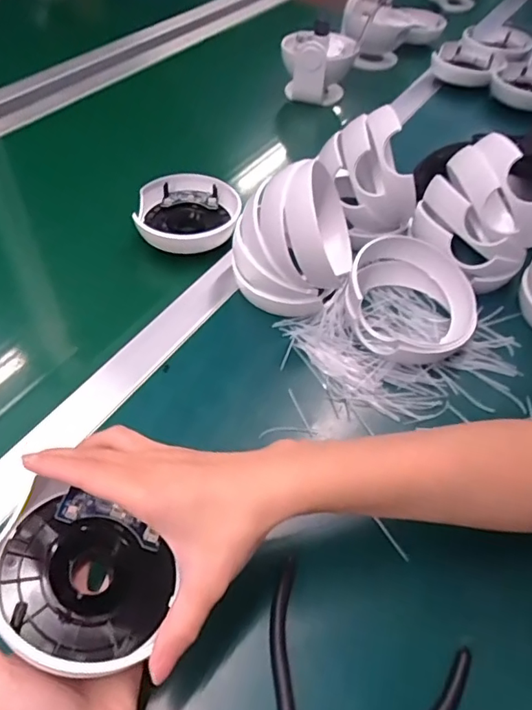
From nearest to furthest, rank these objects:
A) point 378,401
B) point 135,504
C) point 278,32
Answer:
point 135,504 < point 378,401 < point 278,32

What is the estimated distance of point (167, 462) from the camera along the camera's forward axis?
0.291m

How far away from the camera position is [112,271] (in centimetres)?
104.3

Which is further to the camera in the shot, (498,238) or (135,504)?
(498,238)

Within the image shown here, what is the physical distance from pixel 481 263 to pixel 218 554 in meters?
0.380

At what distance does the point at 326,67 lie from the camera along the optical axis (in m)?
0.745

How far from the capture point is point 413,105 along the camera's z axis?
86.1cm

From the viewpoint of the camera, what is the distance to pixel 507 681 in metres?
0.331

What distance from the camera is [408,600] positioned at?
36.1 cm

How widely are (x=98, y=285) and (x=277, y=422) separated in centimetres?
71.7

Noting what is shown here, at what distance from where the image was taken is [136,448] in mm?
308

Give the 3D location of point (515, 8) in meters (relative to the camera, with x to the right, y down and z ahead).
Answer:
(0.605, -0.843, 1.231)

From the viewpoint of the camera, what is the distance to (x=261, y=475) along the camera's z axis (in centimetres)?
28.7

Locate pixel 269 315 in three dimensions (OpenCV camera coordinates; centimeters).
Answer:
(0.3, -4.0, 50.5)

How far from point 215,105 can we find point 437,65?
1.530 feet

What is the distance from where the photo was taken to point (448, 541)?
368 millimetres

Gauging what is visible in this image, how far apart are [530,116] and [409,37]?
297 mm

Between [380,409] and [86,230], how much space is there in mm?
751

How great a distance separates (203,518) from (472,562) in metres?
0.194

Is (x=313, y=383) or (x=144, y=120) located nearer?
(x=313, y=383)

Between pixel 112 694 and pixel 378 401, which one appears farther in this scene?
pixel 378 401

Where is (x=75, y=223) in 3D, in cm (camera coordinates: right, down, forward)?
(-36.7, -25.2, 95.8)

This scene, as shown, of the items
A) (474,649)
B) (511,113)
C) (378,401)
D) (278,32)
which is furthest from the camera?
(278,32)
